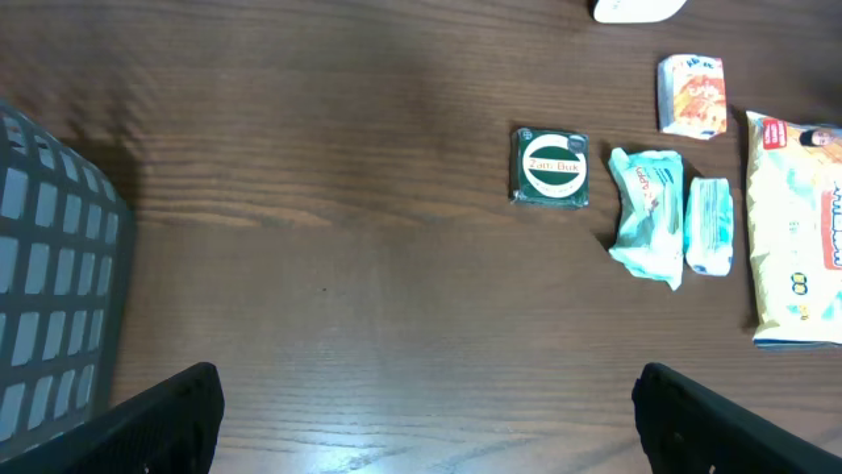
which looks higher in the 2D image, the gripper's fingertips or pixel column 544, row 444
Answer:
the gripper's fingertips
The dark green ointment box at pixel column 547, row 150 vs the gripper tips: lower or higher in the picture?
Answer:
higher
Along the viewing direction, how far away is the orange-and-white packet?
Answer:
0.39 m
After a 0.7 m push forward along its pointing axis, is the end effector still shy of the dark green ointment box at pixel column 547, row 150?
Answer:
no
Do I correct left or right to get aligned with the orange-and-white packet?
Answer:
right
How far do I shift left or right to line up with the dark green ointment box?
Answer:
right: 0.11 m
